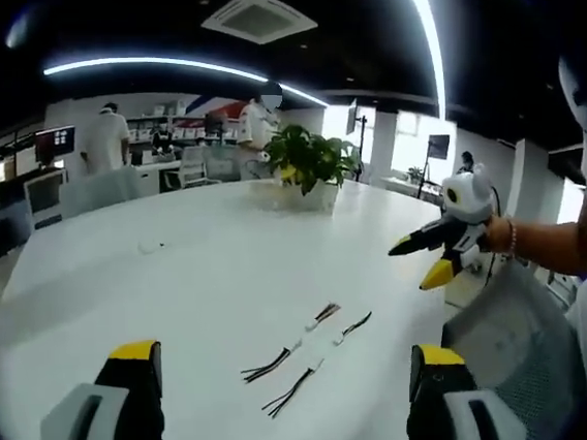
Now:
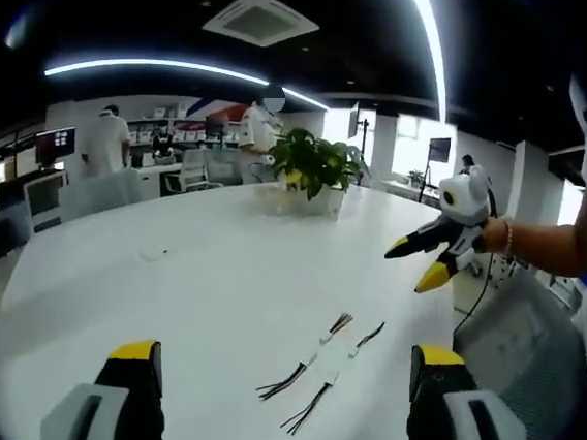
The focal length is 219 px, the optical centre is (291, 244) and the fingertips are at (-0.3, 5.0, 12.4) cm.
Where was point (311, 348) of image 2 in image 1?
[296, 334]
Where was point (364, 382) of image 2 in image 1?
[347, 369]
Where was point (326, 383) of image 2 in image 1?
[309, 369]
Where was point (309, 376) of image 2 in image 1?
[293, 361]
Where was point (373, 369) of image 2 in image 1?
[358, 357]
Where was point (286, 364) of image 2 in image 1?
[272, 349]
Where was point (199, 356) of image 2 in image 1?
[190, 342]
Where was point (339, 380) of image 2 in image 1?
[323, 366]
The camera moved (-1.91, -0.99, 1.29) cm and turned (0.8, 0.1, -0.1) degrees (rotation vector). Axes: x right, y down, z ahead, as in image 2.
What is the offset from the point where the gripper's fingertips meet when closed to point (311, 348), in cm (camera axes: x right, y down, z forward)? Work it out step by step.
Match in image 1: (296, 334)
Lens distortion: small
Without the rotation = (296, 334) rotated by (-0.8, -0.1, 0.1) degrees = (295, 338)
Shift in x = 295 - 311 = -16 px
Pixels from centre = 295 - 291 = 4 px
Depth = (focal length × move right - pixels from centre × move ahead) / shift = (219 × (-1.91) - 4 × 1.29) / (-16) = (-418.29 - 5.16) / (-16) = -423.45 / (-16) = 26.5 cm
Right of the camera ≈ 2.6 cm
Down from the camera ≈ 13.7 cm
Offset = (right, down, depth) - fingertips = (2.6, 13.7, 26.5) - (-0.3, 5.0, 12.4) = (2.9, 8.7, 14.1) cm
Between the fingers? no
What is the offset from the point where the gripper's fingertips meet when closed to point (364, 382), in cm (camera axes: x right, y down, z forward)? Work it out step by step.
Match in image 1: (347, 369)
Lens distortion: too large to triangulate
Depth by eye ≈ 21.6 cm
Right of the camera ≈ 8.8 cm
Down from the camera ≈ 16.7 cm
Offset = (right, down, depth) - fingertips = (8.8, 16.7, 21.6) - (-0.3, 5.0, 12.4) = (9.1, 11.7, 9.2) cm
Between the fingers? no
